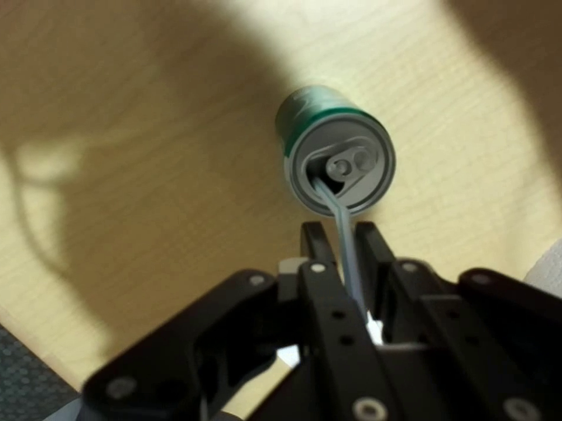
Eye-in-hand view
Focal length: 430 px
the green can at (336, 146) observed depth: 21 centimetres
closer one (the surface at (48, 77), the surface at (86, 337)): The surface at (48, 77)
viewer distance to the surface at (206, 227): 34 centimetres
the surface at (278, 398) depth estimate: 8 centimetres
